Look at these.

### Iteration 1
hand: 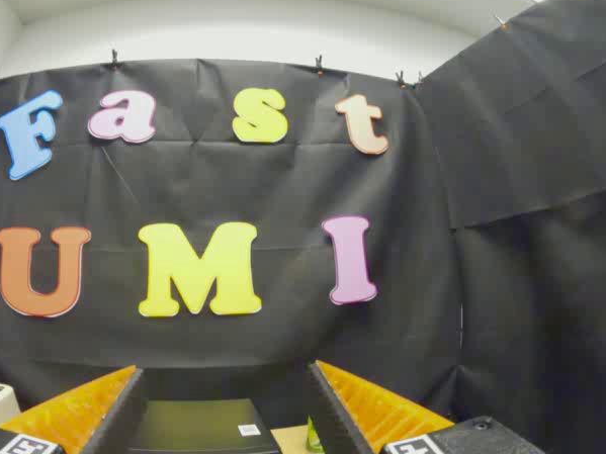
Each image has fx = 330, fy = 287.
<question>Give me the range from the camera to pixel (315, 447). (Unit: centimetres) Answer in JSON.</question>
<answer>{"estimate_cm": 56.8}</answer>
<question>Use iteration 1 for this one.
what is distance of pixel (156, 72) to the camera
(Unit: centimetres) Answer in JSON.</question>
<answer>{"estimate_cm": 102.1}</answer>
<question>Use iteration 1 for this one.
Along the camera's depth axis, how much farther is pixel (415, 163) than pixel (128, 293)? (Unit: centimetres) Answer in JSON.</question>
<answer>{"estimate_cm": 41.3}</answer>

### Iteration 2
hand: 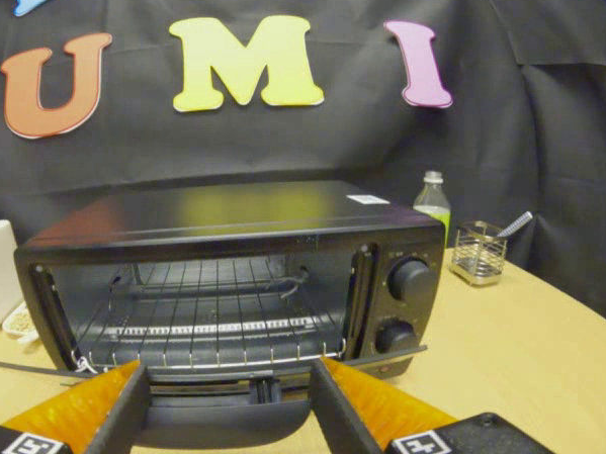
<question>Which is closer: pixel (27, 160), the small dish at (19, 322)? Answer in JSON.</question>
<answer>{"estimate": "small dish at (19, 322)"}</answer>
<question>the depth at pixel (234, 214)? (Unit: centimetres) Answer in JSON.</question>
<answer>{"estimate_cm": 25.9}</answer>
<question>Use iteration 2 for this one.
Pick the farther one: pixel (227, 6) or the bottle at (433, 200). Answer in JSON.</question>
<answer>{"estimate": "pixel (227, 6)"}</answer>
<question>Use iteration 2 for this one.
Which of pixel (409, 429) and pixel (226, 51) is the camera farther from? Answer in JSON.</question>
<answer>{"estimate": "pixel (226, 51)"}</answer>

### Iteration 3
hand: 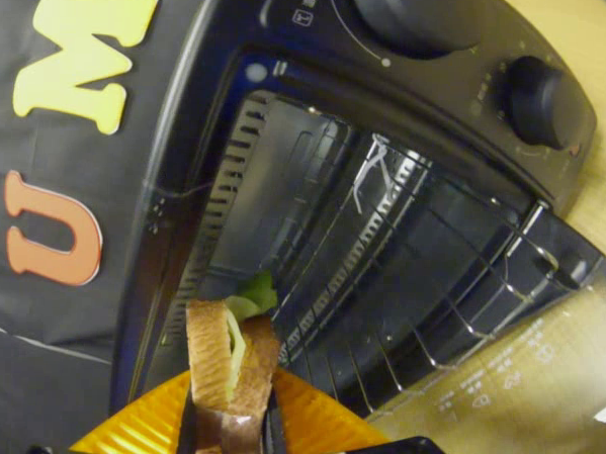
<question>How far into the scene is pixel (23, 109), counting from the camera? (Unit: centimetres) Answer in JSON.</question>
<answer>{"estimate_cm": 47.4}</answer>
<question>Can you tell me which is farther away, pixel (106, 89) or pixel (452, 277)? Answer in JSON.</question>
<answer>{"estimate": "pixel (106, 89)"}</answer>
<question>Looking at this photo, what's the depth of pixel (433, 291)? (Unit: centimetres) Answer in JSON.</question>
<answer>{"estimate_cm": 22.6}</answer>
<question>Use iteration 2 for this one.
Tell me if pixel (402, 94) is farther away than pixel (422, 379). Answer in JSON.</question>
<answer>{"estimate": true}</answer>
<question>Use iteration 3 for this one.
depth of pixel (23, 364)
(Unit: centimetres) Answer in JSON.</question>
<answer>{"estimate_cm": 61.2}</answer>

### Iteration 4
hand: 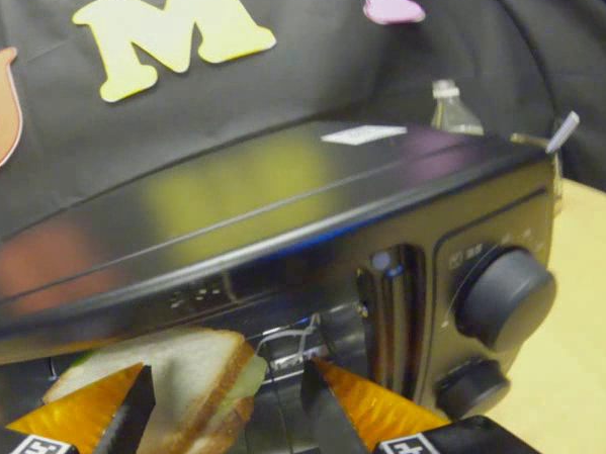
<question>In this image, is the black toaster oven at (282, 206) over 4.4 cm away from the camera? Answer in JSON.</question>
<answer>{"estimate": true}</answer>

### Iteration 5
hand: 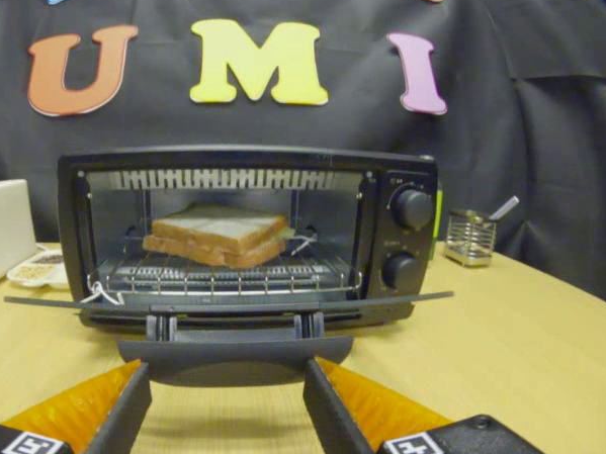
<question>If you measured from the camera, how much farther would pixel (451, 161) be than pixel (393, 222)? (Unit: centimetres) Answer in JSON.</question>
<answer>{"estimate_cm": 60.8}</answer>
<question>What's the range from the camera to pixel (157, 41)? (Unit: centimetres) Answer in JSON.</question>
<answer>{"estimate_cm": 66.3}</answer>
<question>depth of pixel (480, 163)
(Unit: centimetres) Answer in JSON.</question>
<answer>{"estimate_cm": 90.8}</answer>
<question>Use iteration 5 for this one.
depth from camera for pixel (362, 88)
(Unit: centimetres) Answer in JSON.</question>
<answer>{"estimate_cm": 80.2}</answer>

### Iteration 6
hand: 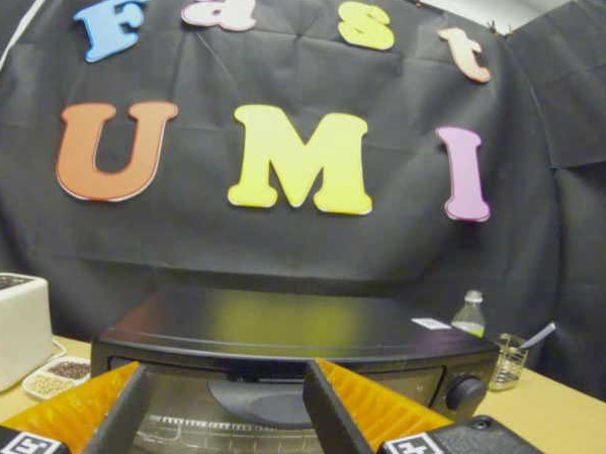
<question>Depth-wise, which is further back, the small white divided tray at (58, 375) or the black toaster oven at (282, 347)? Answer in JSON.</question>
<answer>{"estimate": "small white divided tray"}</answer>
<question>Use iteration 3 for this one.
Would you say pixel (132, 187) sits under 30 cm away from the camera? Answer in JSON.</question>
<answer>{"estimate": false}</answer>
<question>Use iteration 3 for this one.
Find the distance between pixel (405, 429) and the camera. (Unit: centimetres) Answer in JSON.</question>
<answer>{"estimate_cm": 19.6}</answer>
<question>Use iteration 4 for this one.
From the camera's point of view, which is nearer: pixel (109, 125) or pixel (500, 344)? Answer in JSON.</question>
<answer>{"estimate": "pixel (500, 344)"}</answer>
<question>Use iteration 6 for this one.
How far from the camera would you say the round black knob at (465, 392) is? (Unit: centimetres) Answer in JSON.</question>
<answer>{"estimate_cm": 21.2}</answer>
